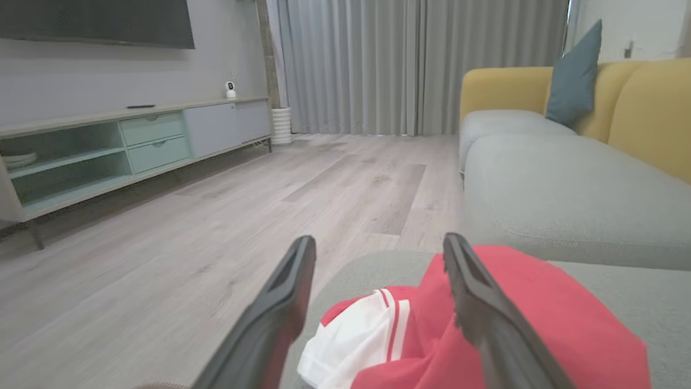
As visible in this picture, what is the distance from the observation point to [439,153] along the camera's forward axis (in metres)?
2.740

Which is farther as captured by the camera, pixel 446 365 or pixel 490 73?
pixel 490 73

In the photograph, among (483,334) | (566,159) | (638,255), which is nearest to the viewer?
(483,334)

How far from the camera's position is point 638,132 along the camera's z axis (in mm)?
1106

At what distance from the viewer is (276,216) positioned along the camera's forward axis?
1645 millimetres

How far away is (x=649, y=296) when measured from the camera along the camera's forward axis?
325 millimetres

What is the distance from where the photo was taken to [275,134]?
11.102ft

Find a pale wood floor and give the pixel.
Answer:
[150, 255]

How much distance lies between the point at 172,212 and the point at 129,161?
366 mm

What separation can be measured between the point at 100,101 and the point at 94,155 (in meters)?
0.553

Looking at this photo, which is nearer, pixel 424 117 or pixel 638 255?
pixel 638 255

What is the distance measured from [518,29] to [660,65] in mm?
2381

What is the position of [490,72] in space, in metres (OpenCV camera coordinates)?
(1.175, -0.993, 2.596)

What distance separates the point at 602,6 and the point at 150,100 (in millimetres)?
3254

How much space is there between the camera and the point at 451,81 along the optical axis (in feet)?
11.262

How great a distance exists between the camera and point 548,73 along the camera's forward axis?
235.5cm

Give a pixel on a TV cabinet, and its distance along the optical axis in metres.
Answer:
[104, 149], 1.805 metres

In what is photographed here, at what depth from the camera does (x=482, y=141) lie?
55.82 inches

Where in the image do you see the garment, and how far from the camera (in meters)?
(589,346), 0.167 meters

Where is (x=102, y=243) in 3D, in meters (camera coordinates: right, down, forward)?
(-1.059, 0.214, 1.486)
